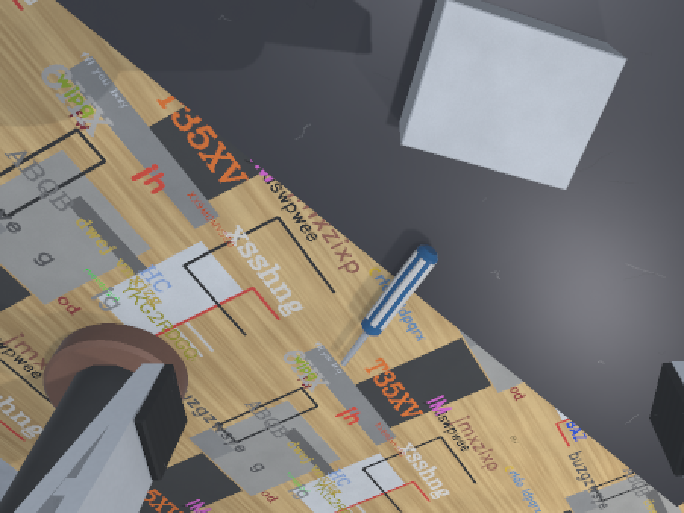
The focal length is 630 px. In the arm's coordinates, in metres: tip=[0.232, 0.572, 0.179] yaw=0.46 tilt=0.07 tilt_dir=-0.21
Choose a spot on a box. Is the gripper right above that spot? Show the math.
Box: pixel (507, 90)
Going straight down, the gripper lands at: (393, 52)
Gap right in the image ≈ 0.057 m
Gap up in the image ≈ -0.011 m
Image right, in the arm's axes = (cos(yaw), sin(yaw)) = (cos(0.46), sin(0.46)) = (0.896, 0.444)
Image up, in the arm's axes = (-sin(yaw), cos(yaw)) = (-0.444, 0.896)
Move = gap right × image right + gap up × image up = 0.057 × (0.896, 0.444) + (-0.011) × (-0.444, 0.896) = (0.056, 0.015) m
New position = tip + move = (0.232, 0.572) + (0.056, 0.015) = (0.288, 0.587) m
Length of the move = √(0.056² + 0.015²) = 0.058 m
Lined up (within 0.02 m)? 0.058 ≥ 0.02, so no
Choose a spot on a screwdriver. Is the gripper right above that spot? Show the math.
Screwdriver: pixel (395, 295)
Going straight down, the gripper lands at: (393, 52)
Gap right in the image ≈ -0.004 m
Gap up in the image ≈ -0.150 m
Image right, in the arm's axes = (cos(yaw), sin(yaw)) = (cos(0.46), sin(0.46)) = (0.896, 0.444)
Image up, in the arm's axes = (-sin(yaw), cos(yaw)) = (-0.444, 0.896)
Move = gap right × image right + gap up × image up = -0.004 × (0.896, 0.444) + (-0.150) × (-0.444, 0.896) = (0.063, -0.136) m
New position = tip + move = (0.232, 0.572) + (0.063, -0.136) = (0.295, 0.436) m
Length of the move = √(0.063² + (-0.136)²) = 0.150 m
Lined up (within 0.02 m)? 0.150 ≥ 0.02, so no
